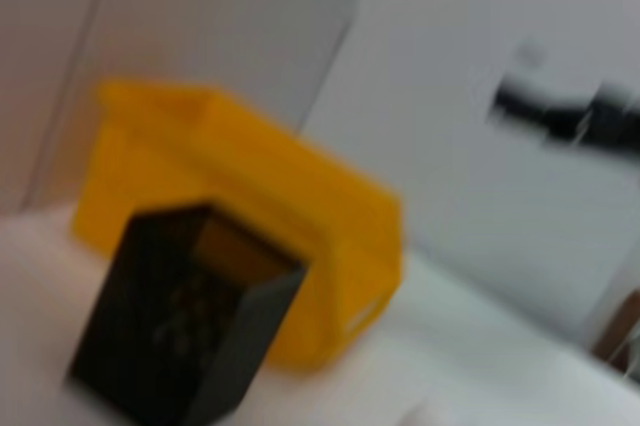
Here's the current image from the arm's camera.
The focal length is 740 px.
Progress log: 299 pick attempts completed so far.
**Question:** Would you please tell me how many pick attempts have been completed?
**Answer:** 299 pick attempts

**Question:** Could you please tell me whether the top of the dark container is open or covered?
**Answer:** It looks open.

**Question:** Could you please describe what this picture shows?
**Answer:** A blurry, tilted view shows a yellow bin and a dark, box-like container on a white surface, with a black object sticking in from the right against a pale wall.

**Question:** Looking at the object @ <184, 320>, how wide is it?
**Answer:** 3.8 inches

